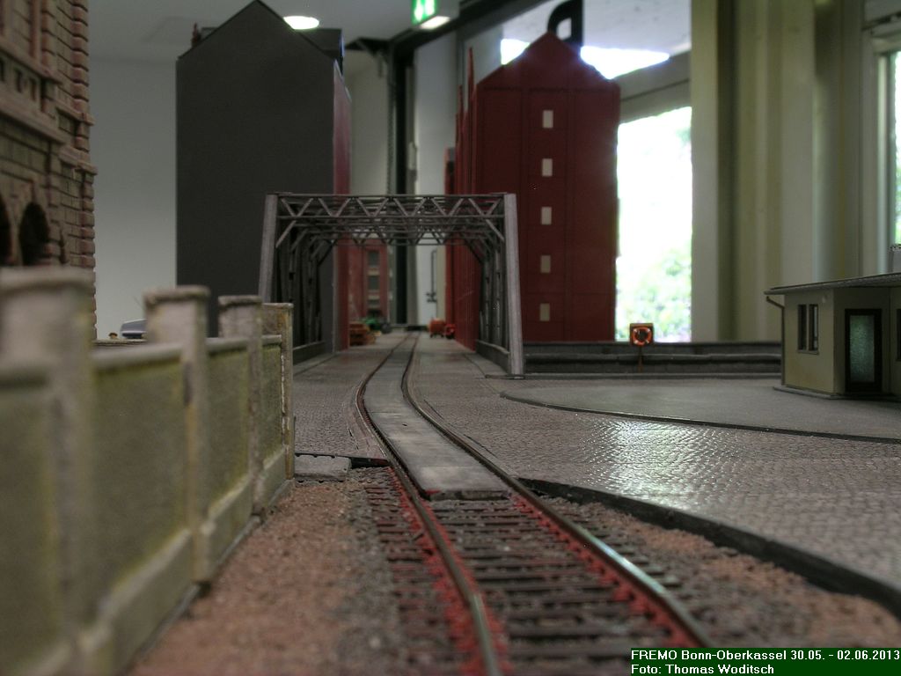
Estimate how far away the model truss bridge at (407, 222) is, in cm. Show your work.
Edge pixels: (257, 284), (520, 284)
True size ≈ 14.8 cm
Size in the image = 520 − 257 = 263 px
Focal length ≈ 1380 px
Depth = focal length × true size / size in the image = 1380 × 14.8 / 263 = 77.7 cm
